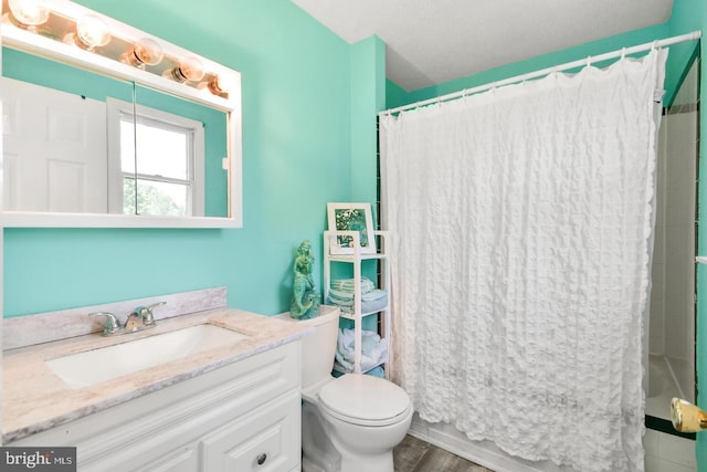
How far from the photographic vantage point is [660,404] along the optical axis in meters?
2.01

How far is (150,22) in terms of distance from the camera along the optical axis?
55.8 inches

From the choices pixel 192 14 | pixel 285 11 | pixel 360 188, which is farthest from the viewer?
pixel 360 188

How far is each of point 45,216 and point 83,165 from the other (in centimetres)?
21

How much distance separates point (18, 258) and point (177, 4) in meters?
1.16

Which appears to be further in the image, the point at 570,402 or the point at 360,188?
the point at 360,188

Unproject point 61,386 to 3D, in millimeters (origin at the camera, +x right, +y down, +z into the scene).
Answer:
(-730, 376, 881)

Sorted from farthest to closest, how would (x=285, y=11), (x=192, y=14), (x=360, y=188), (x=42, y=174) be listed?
(x=360, y=188) → (x=285, y=11) → (x=192, y=14) → (x=42, y=174)

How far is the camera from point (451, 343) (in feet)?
6.61

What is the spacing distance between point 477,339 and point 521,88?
52.4 inches

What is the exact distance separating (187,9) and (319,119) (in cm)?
87

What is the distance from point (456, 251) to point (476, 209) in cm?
26

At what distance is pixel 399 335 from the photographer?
7.38ft

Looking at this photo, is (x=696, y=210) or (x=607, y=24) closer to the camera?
(x=696, y=210)

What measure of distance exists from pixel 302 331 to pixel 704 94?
186 cm

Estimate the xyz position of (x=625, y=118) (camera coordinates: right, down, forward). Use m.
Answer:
(1.20, -0.52, 1.56)

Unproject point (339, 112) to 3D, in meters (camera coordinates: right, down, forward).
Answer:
(-0.09, -0.83, 2.35)

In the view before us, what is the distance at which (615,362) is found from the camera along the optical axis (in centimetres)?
158

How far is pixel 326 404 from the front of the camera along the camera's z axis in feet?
5.29

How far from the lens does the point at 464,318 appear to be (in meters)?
1.96

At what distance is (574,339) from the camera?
166 centimetres

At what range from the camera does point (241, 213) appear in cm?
167
